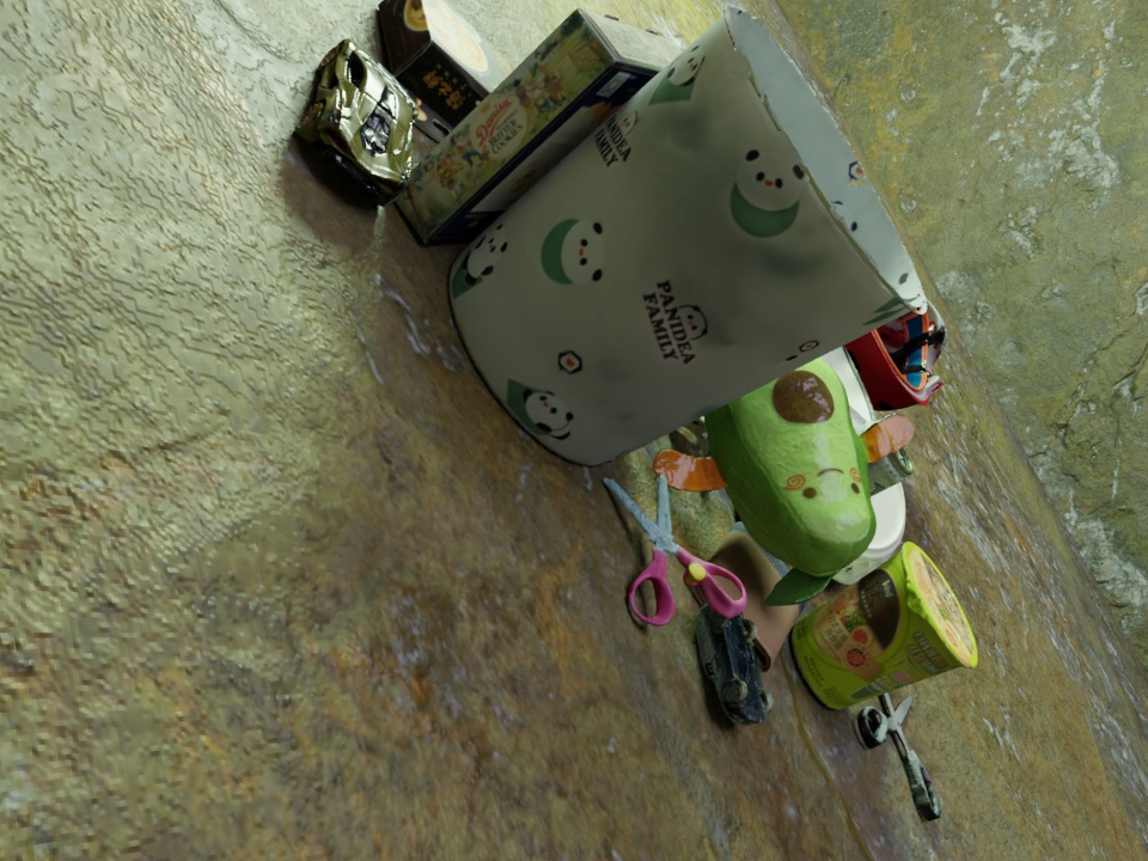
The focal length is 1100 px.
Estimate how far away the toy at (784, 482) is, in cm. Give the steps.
Edge pixels: (758, 543), (906, 418)
True span ~ 15.1 cm
Apparent span = sqrt((906 - 758)**2 + (543 - 418)**2) = 194 px
Distance = focal length * true span / apparent span = 1100 * 15.1 / 194 = 85.6 cm
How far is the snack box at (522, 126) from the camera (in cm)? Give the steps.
Edge pixels: (410, 229), (637, 27)
True span ~ 21.3 cm
Apparent span = sqrt((637 - 410)**2 + (229 - 27)**2) = 304 px
Distance = focal length * true span / apparent span = 1100 * 21.3 / 304 = 77.1 cm
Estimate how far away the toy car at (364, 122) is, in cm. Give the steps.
Edge pixels: (311, 83), (413, 166)
True span ~ 8.5 cm
Apparent span = sqrt((413 - 311)**2 + (166 - 83)**2) = 132 px
Distance = focal length * true span / apparent span = 1100 * 8.5 / 132 = 70.8 cm
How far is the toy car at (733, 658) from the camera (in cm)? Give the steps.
Edge pixels: (706, 605), (741, 725)
True span ~ 8.6 cm
Apparent span = sqrt((741 - 706)**2 + (725 - 605)**2) = 125 px
Distance = focal length * true span / apparent span = 1100 * 8.6 / 125 = 75.7 cm
